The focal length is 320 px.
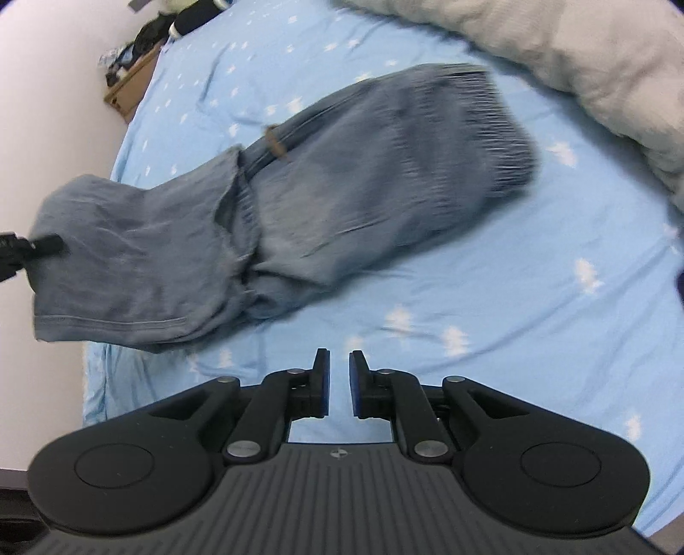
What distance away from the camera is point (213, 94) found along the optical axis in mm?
564

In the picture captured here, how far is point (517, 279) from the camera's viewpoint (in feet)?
0.843

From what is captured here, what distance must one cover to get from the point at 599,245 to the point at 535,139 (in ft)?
0.456

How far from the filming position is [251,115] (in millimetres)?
470

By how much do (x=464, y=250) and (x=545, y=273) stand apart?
82 millimetres

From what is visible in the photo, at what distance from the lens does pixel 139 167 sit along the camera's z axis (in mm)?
589

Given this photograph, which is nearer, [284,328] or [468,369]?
[468,369]

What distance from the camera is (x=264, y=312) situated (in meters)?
0.315

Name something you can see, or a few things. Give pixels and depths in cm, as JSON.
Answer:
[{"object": "light blue star-print bed sheet", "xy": [470, 308], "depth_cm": 26.6}]

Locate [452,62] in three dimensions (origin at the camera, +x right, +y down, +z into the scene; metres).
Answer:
(0.156, -0.307, 0.355)

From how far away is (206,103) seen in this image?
0.557 m

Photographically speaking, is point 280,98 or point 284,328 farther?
point 280,98

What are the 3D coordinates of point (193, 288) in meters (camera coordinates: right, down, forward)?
(-0.167, 0.011, 0.328)

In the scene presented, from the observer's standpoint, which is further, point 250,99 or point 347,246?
point 250,99

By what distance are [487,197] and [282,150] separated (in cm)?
23.9

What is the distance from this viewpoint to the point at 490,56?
0.337 metres

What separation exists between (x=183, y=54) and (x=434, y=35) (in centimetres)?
90.2

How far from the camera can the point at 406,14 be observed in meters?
0.388
